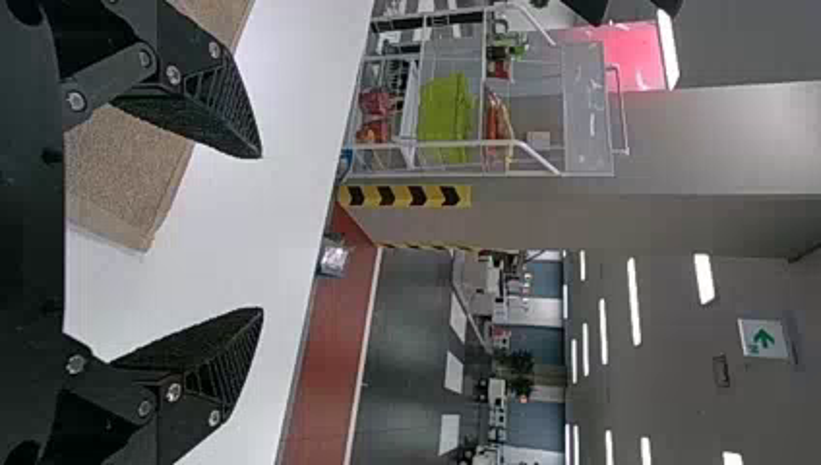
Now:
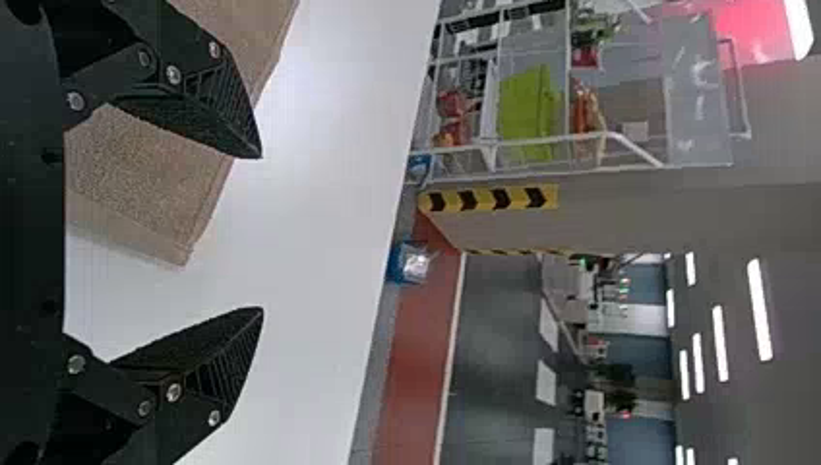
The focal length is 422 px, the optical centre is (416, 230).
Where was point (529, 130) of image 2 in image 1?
[446, 134]
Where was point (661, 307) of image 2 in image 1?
[557, 300]
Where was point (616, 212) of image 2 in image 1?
[521, 212]
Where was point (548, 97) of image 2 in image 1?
[465, 104]
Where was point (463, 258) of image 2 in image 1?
[380, 252]
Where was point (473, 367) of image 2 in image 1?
[386, 358]
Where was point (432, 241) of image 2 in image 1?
[350, 234]
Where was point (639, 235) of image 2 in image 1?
[540, 234]
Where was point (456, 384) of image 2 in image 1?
[369, 375]
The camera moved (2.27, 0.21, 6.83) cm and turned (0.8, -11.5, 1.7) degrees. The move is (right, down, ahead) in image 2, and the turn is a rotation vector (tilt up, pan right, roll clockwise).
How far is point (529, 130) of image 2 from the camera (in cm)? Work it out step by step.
Same point in image 1: (446, 134)
Lens distortion: small
Corrected for the turn = (446, 134) rotated by (-0.8, 11.5, -1.7) degrees = (530, 135)
Disparity in y = 135 − 130 = 5 px, too small to triangulate
Depth ≈ 157.6 cm
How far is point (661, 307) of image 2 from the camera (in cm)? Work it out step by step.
Same point in image 1: (557, 300)
Lens distortion: small
Corrected for the turn = (557, 300) rotated by (-0.8, 11.5, -1.7) degrees = (662, 307)
Disparity in x = 662 − 661 = 1 px, too small to triangulate
Depth ≈ 1032.6 cm
